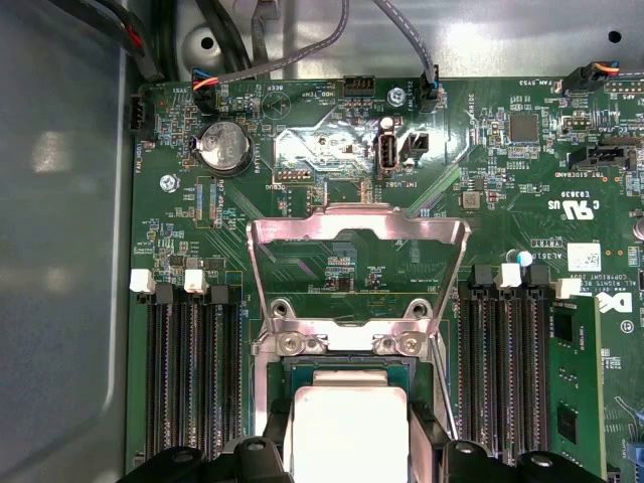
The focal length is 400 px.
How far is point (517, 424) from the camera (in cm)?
15.2
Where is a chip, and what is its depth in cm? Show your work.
Location: (524, 125)
Opposite edges: (509, 128), (537, 128)
Size in the image = 537 - 509 = 28 px
Actual size: about 1.2 cm
Distance from the camera = focal length * actual size / size in the image = 400 * 1.2 / 28 = 17.1 cm
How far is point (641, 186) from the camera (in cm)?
15.9
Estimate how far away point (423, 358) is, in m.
0.156
